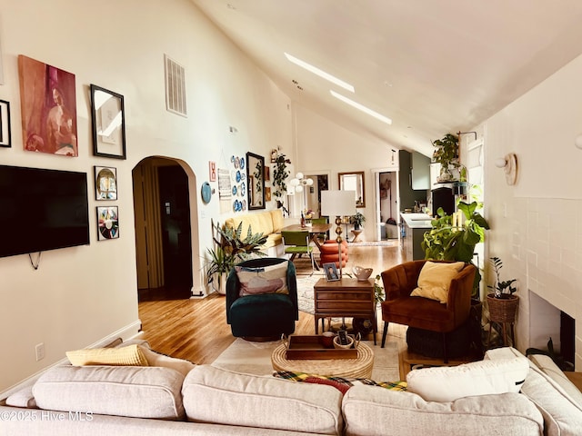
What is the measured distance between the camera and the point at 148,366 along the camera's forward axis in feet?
5.57

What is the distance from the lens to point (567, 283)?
2496 mm

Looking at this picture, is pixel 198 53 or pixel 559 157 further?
pixel 198 53

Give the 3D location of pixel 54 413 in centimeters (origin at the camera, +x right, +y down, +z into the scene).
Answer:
(-88, 72, 150)

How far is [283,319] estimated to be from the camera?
4035 millimetres

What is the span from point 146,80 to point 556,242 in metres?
4.48

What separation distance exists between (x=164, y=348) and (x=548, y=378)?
136 inches

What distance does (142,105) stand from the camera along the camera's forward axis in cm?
476

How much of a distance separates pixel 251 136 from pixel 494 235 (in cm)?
569

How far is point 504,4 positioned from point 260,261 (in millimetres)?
3355

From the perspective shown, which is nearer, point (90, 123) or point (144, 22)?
point (90, 123)

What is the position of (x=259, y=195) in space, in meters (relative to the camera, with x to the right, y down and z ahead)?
(-0.69, -0.49, 8.97)

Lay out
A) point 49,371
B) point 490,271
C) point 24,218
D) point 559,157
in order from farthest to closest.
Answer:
point 490,271 → point 24,218 → point 559,157 → point 49,371

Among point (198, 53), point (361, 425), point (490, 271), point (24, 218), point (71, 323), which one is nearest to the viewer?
point (361, 425)

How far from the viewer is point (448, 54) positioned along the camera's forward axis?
2924 millimetres

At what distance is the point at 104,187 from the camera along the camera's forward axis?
13.3ft

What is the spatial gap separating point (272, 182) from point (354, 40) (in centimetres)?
650

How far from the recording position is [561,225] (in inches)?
100.0

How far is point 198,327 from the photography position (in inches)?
187

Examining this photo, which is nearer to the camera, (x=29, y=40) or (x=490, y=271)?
(x=29, y=40)

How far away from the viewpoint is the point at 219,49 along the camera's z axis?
23.4 ft

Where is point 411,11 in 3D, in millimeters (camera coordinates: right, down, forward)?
(757, -1300, 2551)

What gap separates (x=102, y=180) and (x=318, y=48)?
2.76m
